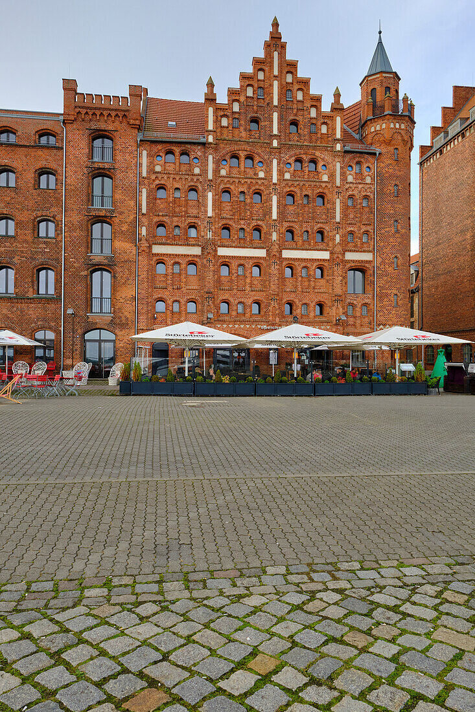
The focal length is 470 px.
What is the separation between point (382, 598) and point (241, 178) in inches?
1272

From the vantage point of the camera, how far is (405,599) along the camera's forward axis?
3.36 metres

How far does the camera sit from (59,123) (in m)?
30.8

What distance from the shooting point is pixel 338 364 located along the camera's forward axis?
24.7 metres

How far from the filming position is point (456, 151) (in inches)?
1405

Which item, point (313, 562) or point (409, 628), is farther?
point (313, 562)

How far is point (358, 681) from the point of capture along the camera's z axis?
2.48m

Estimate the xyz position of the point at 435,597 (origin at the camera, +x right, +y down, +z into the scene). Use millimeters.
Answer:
(1414, 1731, 3371)

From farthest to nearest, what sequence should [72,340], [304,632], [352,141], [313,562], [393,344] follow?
[352,141] > [72,340] > [393,344] > [313,562] > [304,632]

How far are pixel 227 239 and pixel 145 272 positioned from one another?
6.04 m

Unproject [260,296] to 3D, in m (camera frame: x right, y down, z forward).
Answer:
(1.57, -4.10, 32.59)

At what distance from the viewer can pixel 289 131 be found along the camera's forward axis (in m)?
33.3

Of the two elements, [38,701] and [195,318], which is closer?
[38,701]

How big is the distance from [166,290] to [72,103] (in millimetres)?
13426

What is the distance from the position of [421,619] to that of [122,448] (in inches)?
247

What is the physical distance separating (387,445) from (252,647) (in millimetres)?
6896

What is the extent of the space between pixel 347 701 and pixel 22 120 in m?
36.0

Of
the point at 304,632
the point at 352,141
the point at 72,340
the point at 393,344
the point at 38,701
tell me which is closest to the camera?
the point at 38,701

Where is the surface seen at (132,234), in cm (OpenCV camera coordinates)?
(-693, -802, 3109)

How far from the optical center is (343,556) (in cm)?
404

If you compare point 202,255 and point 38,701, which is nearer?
point 38,701

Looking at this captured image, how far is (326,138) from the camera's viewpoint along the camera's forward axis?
110ft

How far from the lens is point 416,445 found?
9094 mm
